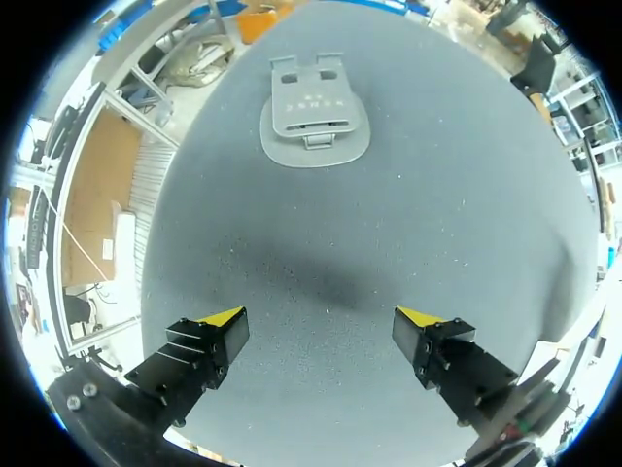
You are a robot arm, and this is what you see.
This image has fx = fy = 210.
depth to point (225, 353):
75 mm.
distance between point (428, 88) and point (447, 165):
95 mm.
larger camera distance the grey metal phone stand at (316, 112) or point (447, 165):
Point (447, 165).
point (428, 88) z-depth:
148 mm.
